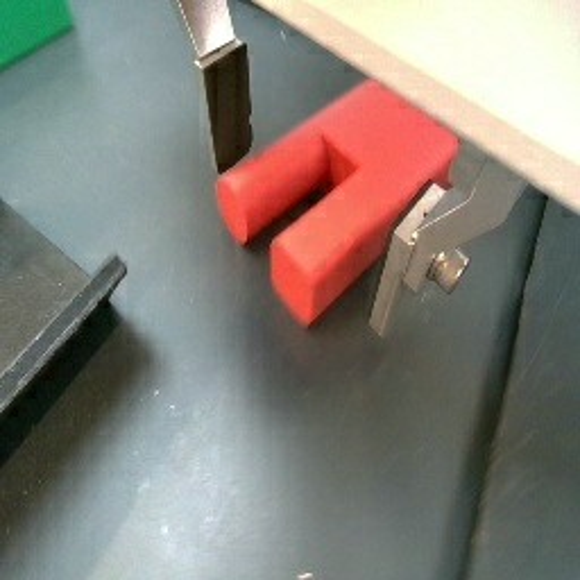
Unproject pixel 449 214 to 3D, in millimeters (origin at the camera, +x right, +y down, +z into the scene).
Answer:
(48, -16, 102)

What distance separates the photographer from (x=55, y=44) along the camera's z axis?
0.246 m

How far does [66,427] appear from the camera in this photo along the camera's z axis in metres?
0.124

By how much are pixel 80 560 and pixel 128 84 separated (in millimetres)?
202

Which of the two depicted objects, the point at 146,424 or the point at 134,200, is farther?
the point at 134,200

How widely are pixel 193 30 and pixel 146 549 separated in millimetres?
141

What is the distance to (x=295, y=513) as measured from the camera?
0.113 metres

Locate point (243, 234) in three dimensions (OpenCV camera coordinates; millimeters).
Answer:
(-17, -18, 155)

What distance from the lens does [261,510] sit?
0.371 feet

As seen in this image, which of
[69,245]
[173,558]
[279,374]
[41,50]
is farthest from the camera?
[41,50]

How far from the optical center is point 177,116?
209 mm

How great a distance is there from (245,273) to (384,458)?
3.12 inches

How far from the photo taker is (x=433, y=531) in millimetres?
111

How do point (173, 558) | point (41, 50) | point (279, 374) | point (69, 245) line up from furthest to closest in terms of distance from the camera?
point (41, 50) → point (69, 245) → point (279, 374) → point (173, 558)

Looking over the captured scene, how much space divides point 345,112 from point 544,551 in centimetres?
14.8

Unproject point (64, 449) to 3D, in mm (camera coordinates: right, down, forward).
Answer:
(-75, 41, 120)

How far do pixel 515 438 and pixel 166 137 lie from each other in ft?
0.635

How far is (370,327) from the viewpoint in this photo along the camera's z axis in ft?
0.476

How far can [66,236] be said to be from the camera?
164 mm

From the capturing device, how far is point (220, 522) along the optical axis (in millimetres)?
111

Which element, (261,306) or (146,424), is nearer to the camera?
(146,424)

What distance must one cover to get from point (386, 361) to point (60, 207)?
0.163m

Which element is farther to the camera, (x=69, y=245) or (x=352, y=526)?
(x=69, y=245)
